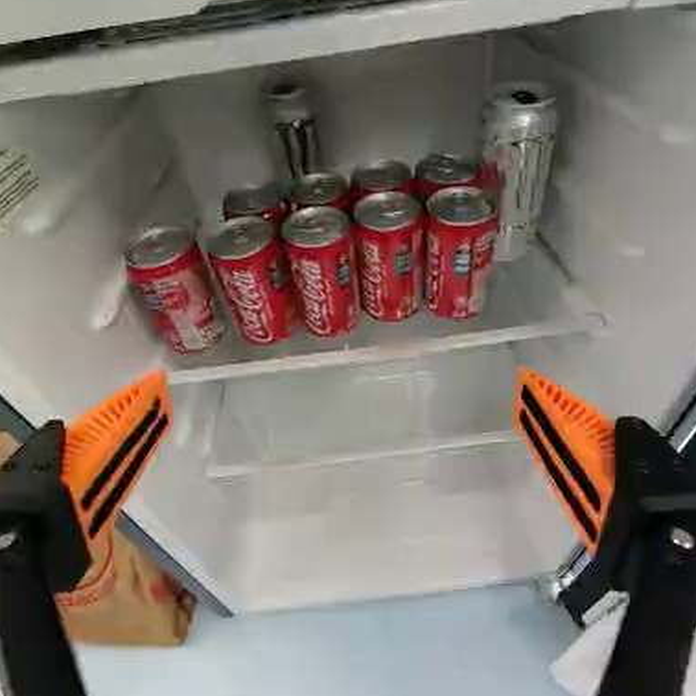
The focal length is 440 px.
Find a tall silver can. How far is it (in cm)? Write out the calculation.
Pixel: (518, 166)
Edge pixels: (520, 81), (520, 256)
Apparent span = 256 - 81 = 175 px
Real span: about 15.6 cm
Depth = focal length * real span / apparent span = 440 * 15.6 / 175 = 39.2 cm
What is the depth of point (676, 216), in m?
0.273
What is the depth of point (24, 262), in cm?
25.7
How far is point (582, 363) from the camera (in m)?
0.413
